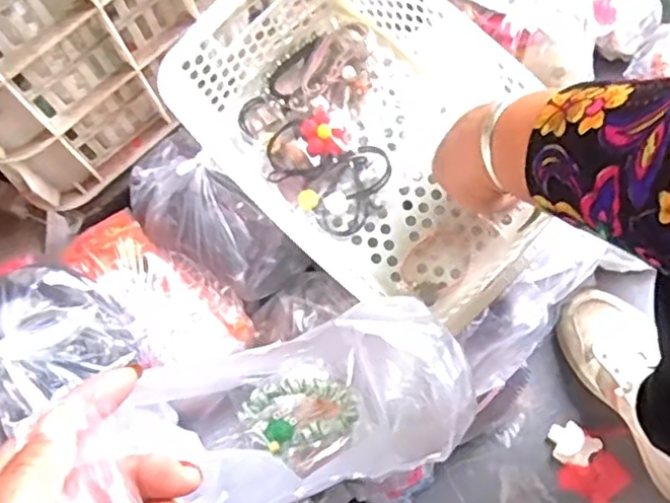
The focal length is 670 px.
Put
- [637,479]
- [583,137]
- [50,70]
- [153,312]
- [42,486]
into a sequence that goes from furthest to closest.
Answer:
1. [637,479]
2. [153,312]
3. [50,70]
4. [583,137]
5. [42,486]

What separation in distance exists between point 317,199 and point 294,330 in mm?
112

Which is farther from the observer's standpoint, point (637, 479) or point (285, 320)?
point (637, 479)

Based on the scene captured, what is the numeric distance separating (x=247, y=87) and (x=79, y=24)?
0.14 m

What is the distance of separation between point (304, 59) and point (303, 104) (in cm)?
5.6

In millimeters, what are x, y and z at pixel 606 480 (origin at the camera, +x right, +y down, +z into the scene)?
(282, 238, 684)

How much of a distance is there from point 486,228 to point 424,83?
0.14 m

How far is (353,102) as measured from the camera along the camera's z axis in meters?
0.57

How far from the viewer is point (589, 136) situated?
0.33 metres

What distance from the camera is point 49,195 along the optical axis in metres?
0.61

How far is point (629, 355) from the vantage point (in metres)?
0.66

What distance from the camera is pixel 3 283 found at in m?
0.54

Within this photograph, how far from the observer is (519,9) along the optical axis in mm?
676

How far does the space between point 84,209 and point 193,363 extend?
0.20 meters

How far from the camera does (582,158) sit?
13.11 inches

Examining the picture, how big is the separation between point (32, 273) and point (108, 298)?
0.06m

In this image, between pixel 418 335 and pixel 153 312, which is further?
pixel 153 312

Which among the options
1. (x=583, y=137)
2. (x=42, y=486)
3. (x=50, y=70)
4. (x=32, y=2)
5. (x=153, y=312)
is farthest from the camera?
(x=153, y=312)

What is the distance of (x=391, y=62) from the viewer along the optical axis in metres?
0.58

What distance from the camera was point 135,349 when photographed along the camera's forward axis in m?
0.53

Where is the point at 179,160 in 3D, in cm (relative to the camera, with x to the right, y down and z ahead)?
(-13.3, -7.8, 58.9)

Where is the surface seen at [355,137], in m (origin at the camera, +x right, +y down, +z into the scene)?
(0.017, -0.095, 0.563)

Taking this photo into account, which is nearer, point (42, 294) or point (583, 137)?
point (583, 137)
